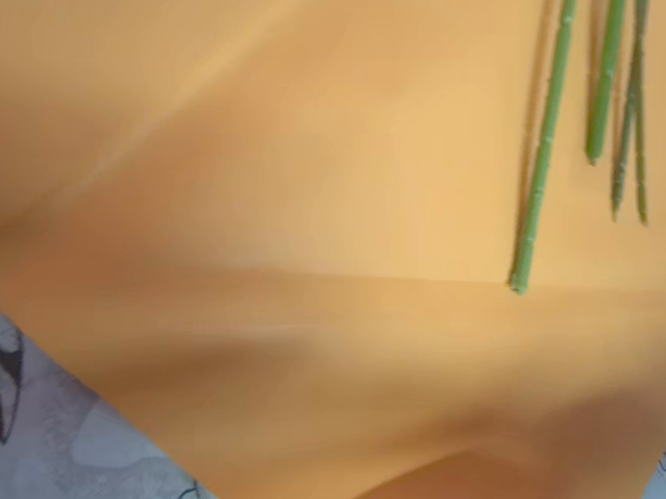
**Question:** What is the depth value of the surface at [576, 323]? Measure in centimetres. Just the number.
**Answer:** 22.3

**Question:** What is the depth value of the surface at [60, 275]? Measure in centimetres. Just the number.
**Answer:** 11.9

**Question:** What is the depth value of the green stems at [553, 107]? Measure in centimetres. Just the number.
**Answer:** 20.2

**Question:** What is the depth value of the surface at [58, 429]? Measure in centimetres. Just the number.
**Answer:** 12.0

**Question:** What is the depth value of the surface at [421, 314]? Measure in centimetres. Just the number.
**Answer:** 17.5

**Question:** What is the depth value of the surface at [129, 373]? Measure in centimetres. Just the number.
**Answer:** 12.7

